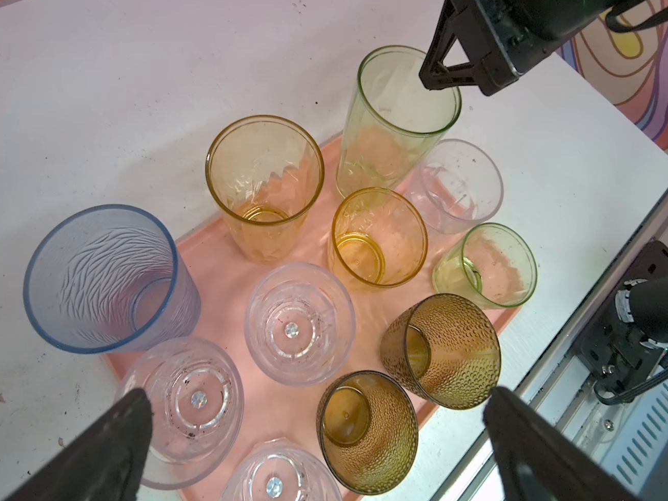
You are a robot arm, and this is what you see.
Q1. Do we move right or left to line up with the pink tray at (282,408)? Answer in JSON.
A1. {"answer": "left"}

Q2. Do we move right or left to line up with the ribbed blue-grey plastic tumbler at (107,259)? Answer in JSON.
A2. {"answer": "left"}

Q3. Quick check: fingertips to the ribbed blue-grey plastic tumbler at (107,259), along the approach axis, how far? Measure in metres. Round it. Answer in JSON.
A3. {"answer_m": 0.15}

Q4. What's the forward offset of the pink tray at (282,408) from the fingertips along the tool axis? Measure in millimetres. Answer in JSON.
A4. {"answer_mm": 139}

